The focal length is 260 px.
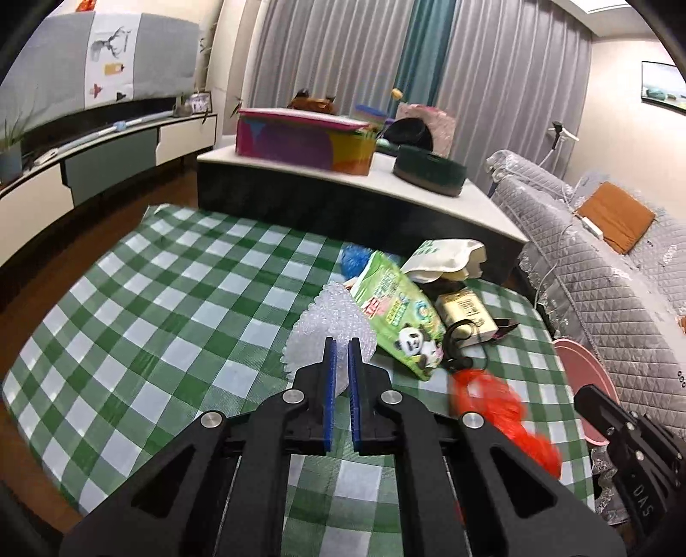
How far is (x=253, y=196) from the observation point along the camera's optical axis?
1.322ft

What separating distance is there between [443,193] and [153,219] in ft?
1.654

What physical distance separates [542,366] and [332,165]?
438mm

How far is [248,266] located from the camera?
1.080 ft

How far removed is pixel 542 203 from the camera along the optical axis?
3.213ft

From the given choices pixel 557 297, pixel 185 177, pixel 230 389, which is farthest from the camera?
pixel 185 177

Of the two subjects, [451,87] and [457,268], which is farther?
[451,87]

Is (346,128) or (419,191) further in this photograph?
(419,191)

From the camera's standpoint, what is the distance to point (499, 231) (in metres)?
0.366

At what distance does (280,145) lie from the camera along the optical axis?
1.258 feet

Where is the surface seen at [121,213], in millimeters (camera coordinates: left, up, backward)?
(1151, 343, -976)

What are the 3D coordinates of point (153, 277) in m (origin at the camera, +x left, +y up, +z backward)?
(0.239, 0.002, -0.271)

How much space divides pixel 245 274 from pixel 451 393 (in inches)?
10.79

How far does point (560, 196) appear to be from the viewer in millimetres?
1350

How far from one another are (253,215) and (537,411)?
50.6 centimetres

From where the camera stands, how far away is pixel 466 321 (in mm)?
264

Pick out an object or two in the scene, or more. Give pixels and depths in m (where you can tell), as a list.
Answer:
- green checked tablecloth (171, 300): 0.252 m
- white foam net (317, 325)

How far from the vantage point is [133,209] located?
1.024 m
